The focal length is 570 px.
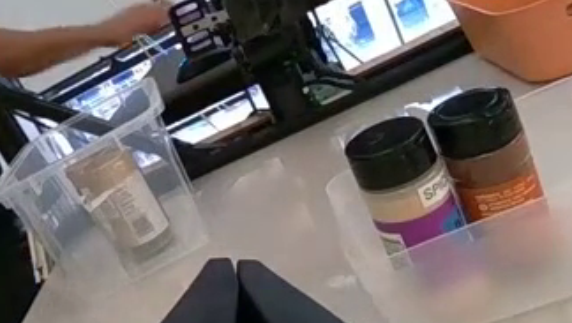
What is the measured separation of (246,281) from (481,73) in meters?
0.63

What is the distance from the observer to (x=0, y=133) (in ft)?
2.39

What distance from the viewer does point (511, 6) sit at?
0.73 meters

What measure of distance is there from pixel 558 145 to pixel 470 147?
0.527ft

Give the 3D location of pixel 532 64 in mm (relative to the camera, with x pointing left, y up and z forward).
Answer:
(-221, 88, 576)

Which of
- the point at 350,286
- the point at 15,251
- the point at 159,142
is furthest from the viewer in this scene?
the point at 15,251

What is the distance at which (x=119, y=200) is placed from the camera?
553 mm

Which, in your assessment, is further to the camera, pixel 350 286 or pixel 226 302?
pixel 350 286

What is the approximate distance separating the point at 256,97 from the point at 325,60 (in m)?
0.12

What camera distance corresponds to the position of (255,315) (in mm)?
83

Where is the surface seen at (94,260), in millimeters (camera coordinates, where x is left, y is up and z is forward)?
(199, -103, 570)

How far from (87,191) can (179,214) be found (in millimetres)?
97

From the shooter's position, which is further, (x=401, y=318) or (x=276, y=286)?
(x=401, y=318)

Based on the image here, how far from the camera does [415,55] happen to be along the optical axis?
0.81m

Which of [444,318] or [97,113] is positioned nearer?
[444,318]

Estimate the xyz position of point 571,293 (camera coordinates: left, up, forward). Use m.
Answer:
(-0.149, -0.071, 0.331)

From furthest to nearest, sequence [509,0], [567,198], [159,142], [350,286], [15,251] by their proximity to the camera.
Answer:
[15,251]
[509,0]
[159,142]
[350,286]
[567,198]

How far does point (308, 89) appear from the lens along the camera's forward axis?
30.83 inches

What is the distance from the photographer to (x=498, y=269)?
328 millimetres

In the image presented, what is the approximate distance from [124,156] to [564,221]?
36.9 cm

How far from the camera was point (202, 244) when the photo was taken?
57.6cm

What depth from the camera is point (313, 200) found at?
562mm

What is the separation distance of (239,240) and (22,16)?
137.92 inches
